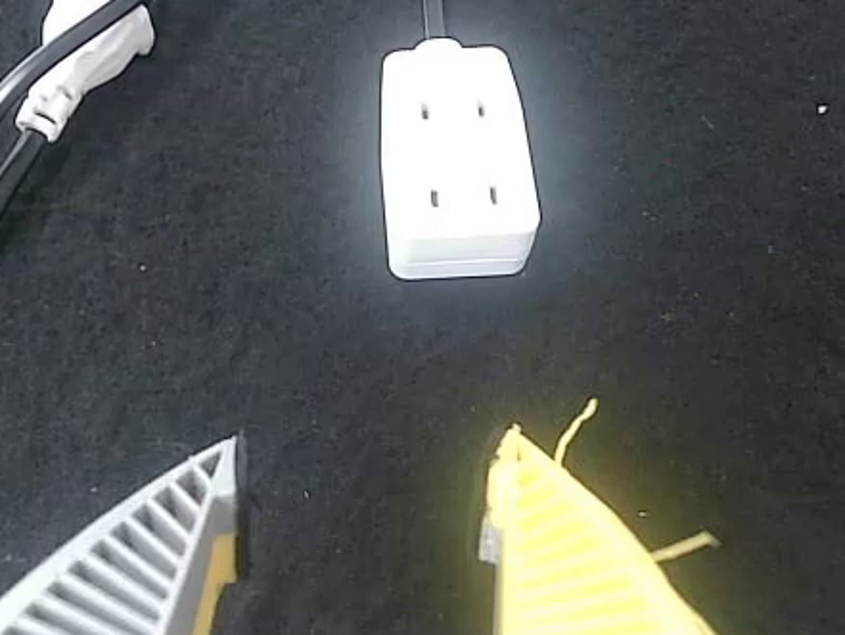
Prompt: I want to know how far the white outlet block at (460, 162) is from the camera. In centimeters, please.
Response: around 17.6 centimeters

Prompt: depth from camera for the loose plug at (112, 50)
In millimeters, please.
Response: around 199 millimeters

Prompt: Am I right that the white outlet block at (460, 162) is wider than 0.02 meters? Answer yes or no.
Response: yes

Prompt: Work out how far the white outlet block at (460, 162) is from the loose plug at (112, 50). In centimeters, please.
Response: around 8.5 centimeters

